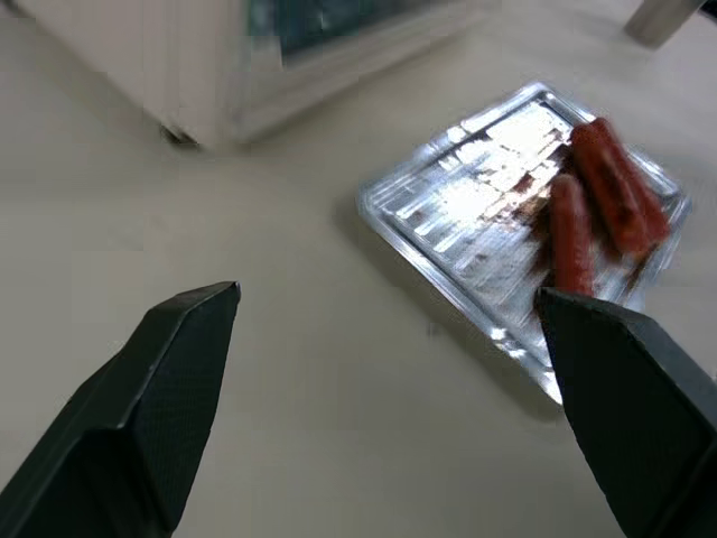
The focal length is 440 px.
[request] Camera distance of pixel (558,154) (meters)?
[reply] About 0.282 m
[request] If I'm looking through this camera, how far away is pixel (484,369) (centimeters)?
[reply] About 17.7 cm
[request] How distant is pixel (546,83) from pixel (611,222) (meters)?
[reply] About 0.139 m
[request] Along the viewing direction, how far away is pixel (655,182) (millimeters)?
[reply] About 282 mm
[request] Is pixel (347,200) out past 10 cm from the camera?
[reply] Yep
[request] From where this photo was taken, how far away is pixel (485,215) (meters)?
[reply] About 0.235 m
